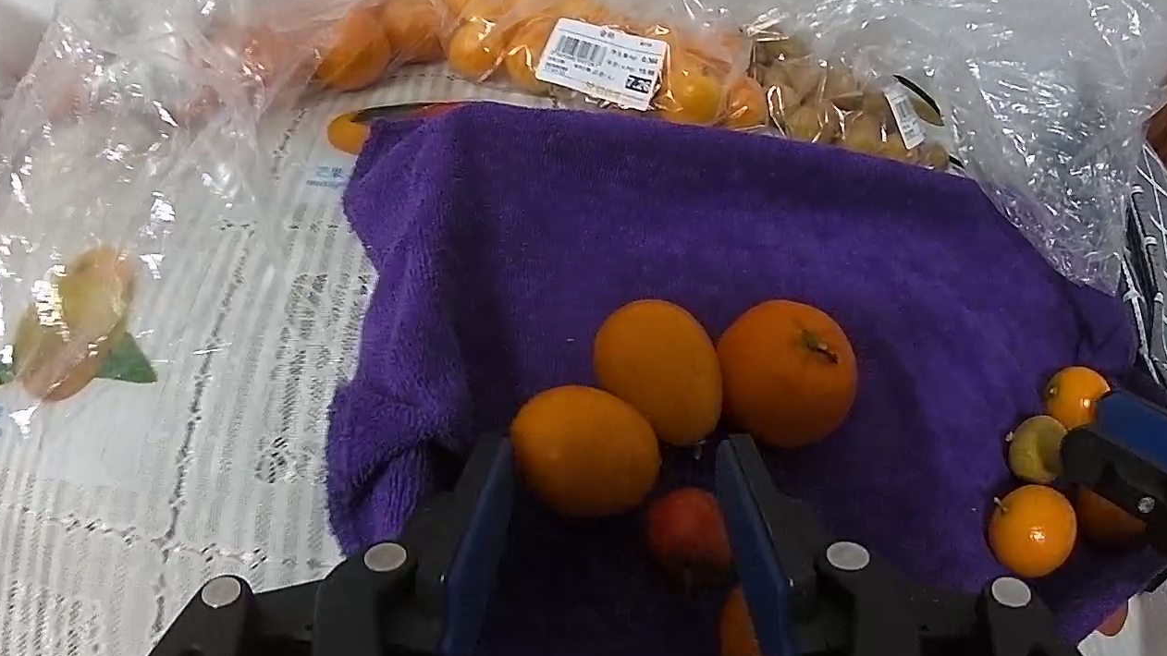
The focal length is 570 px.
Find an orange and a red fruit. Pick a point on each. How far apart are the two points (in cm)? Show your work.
Orange: pixel (786, 357), depth ≈ 14.5 cm
Red fruit: pixel (682, 524), depth ≈ 12.5 cm
Offset in the image plane ≈ 4.7 cm
Depth offset = 14.5 − 12.5 = 2.0 cm
Total distance = √(offset in the image plane² + depth offset²) = √(4.7² + 2.0²) = 5.1 cm
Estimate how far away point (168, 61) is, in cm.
15.4
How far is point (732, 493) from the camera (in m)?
0.103
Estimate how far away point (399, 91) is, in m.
0.253
